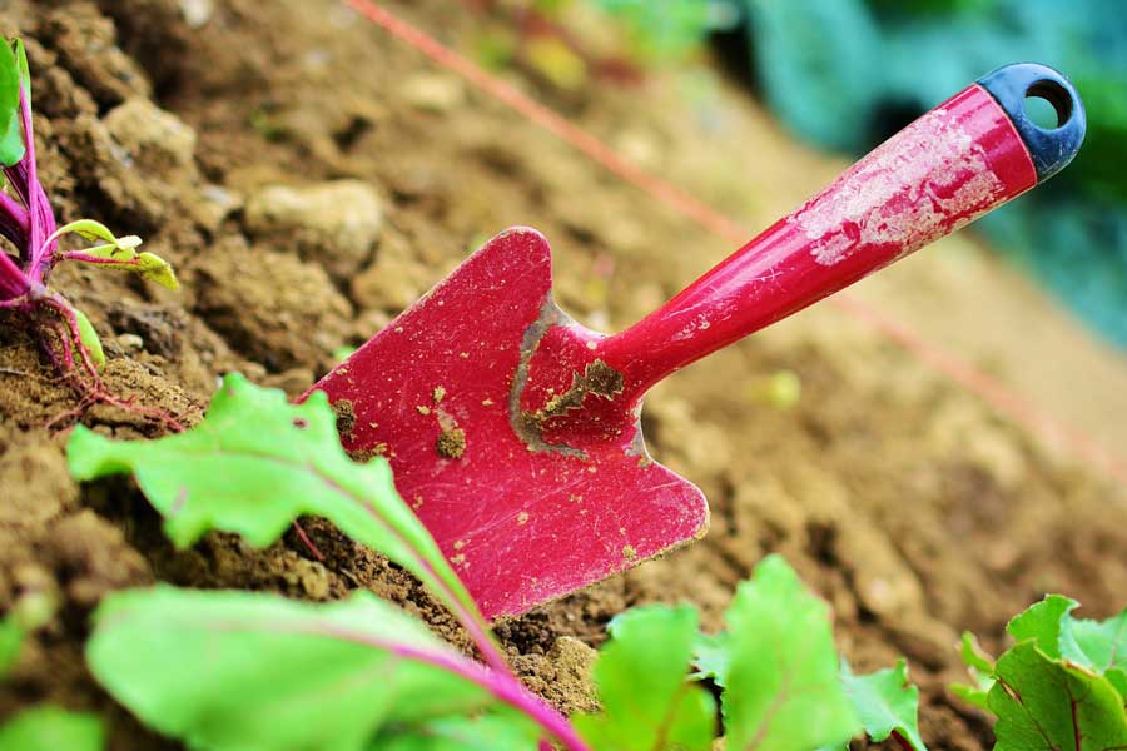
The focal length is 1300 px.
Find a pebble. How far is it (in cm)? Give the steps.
Pixel: (319, 222)
Edges: (246, 209), (380, 232)
Size in the image = √((380 - 246)² + (232 - 209)²) = 136 px
Physical size ≈ 4.8 cm
Distance = focal length · physical size / size in the image = 1300 · 4.8 / 136 = 45.9 cm
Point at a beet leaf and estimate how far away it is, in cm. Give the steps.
Pixel: (273, 485)
Edges: (78, 428), (502, 661)
Size in the image = √((502 - 78)² + (661 - 428)²) = 484 px
Physical size ≈ 10.7 cm
Distance = focal length · physical size / size in the image = 1300 · 10.7 / 484 = 28.7 cm
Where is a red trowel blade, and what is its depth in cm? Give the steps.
Pixel: (483, 446)
Edges: (412, 307), (604, 577)
Size in the image = √((604 - 412)² + (577 - 307)²) = 331 px
Physical size ≈ 9.0 cm
Distance = focal length · physical size / size in the image = 1300 · 9.0 / 331 = 35.3 cm
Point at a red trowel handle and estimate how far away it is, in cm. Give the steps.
Pixel: (865, 218)
Edges: (617, 368), (1076, 94)
Size in the image = √((1076 - 617)² + (368 - 94)²) = 535 px
Physical size ≈ 13.6 cm
Distance = focal length · physical size / size in the image = 1300 · 13.6 / 535 = 33.0 cm
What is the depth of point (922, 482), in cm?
59.4
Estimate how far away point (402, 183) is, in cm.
53.3
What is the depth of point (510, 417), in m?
0.360
